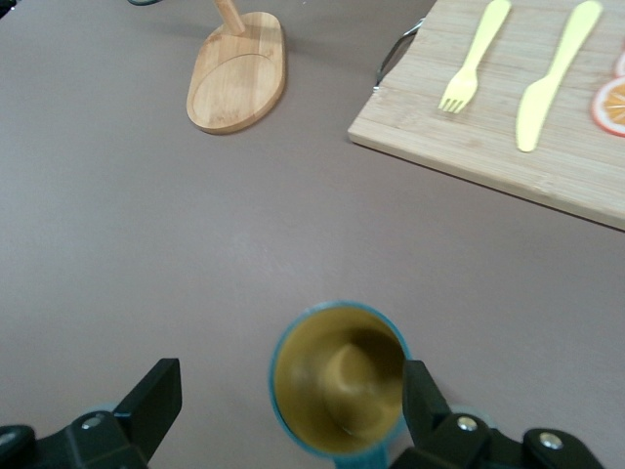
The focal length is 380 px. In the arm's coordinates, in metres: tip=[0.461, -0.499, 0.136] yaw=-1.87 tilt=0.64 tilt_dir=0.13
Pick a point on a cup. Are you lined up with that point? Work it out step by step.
Cup: at (337, 380)
Where the gripper would land if it went straight down: (354, 403)
Gap right in the image ≈ -0.011 m
Gap up in the image ≈ 0.015 m
Image right, in the arm's axes = (cos(yaw), sin(yaw)) = (cos(-1.87), sin(-1.87)) = (-0.295, -0.956)
Image up, in the arm's axes = (-sin(yaw), cos(yaw)) = (0.956, -0.295)
Move = gap right × image right + gap up × image up = -0.011 × (-0.295, -0.956) + 0.015 × (0.956, -0.295) = (0.018, 0.006) m
New position = tip + move = (0.461, -0.499) + (0.018, 0.006) = (0.479, -0.493) m
Distance to move = √(0.018² + 0.006²) = 0.019 m
Lined up (within 0.02 m)? 0.019 < 0.02, so yes
